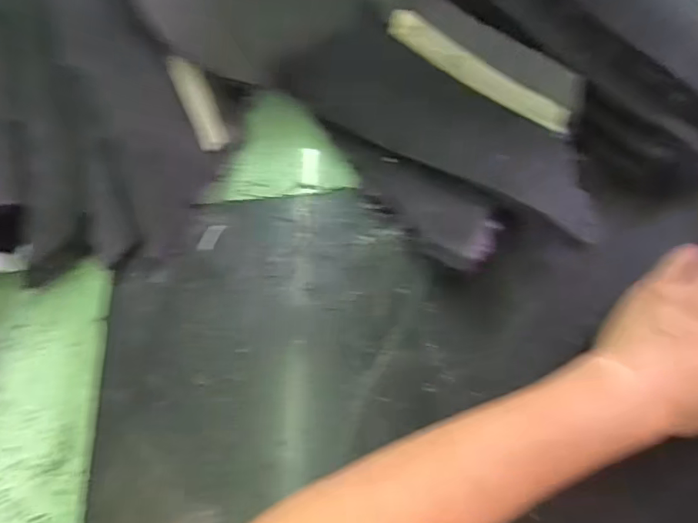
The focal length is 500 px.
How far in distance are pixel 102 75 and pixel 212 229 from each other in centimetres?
14.9

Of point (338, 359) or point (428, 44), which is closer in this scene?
point (338, 359)

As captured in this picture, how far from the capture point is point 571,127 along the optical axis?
0.382m

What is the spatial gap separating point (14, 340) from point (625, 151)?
497 millimetres

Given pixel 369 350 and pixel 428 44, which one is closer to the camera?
pixel 369 350

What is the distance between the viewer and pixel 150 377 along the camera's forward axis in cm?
35.4

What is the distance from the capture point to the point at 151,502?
1.041 ft

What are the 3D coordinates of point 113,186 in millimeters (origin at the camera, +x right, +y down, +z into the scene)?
(-185, -59, 389)

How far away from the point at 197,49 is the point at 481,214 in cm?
27.4

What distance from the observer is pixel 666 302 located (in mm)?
313

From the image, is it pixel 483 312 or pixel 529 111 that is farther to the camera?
pixel 529 111

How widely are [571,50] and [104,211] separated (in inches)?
14.99

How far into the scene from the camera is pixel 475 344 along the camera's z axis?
347 millimetres

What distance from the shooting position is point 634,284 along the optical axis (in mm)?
341

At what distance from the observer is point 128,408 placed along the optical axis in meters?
0.345

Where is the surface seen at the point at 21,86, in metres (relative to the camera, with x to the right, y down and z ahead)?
(-0.259, -0.138, 0.391)

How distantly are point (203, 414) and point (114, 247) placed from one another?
147 millimetres

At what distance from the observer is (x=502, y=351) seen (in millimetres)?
340

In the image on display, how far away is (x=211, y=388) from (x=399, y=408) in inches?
5.22

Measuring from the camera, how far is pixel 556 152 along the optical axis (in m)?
0.378

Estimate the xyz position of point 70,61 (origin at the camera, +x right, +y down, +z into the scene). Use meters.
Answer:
(-0.221, -0.159, 0.393)
